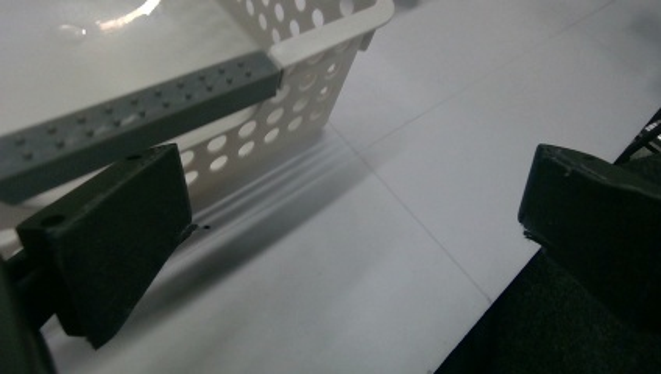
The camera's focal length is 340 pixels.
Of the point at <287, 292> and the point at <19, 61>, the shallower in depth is the point at <287, 292>.
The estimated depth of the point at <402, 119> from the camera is 22.3 centimetres.
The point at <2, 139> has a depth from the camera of 7.7 centimetres.
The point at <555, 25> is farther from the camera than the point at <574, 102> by 5.6 centimetres.
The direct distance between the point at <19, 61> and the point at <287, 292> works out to 19.1 centimetres.
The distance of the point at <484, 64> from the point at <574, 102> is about 8.1 centimetres.
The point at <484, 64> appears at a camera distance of 27.3 centimetres.
